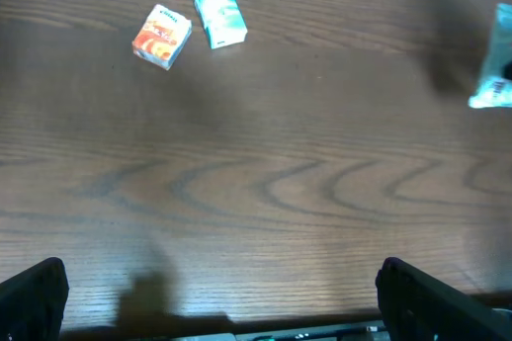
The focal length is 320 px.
the packet at 160,40 aperture needed	6 centimeters.
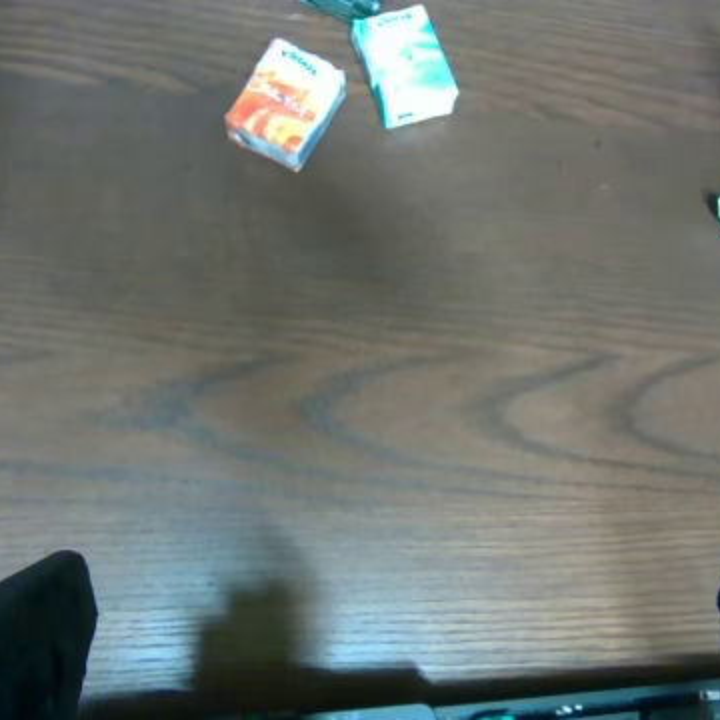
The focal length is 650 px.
the orange box aperture needed	6 centimeters.
